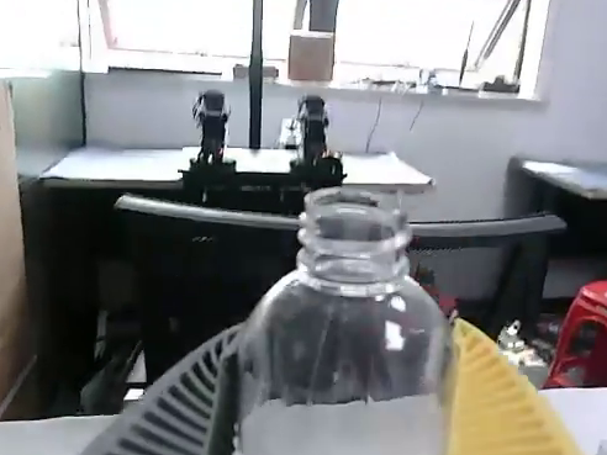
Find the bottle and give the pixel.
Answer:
[346,376]

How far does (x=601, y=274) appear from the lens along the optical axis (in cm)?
238.1

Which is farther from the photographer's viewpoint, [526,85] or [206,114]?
[526,85]

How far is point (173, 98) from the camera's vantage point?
2.46m

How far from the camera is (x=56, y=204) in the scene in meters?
1.97

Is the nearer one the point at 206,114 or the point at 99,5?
the point at 206,114

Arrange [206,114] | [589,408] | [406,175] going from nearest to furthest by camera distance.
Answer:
[589,408] → [206,114] → [406,175]

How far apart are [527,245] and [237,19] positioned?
213.7 cm

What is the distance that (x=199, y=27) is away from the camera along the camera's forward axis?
2487 mm

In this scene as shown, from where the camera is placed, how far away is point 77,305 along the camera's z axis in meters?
2.13

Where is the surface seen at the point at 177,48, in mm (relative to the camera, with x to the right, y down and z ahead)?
(-568, -805, 2508)

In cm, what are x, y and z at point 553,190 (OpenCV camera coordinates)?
(107.7, -16.0, 236.6)

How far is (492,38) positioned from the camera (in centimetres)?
256.0

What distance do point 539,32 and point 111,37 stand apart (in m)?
1.91

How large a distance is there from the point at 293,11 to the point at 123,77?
0.80m

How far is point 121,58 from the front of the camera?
8.207 feet

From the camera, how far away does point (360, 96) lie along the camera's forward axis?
250.1 cm

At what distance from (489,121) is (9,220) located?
78.76 inches
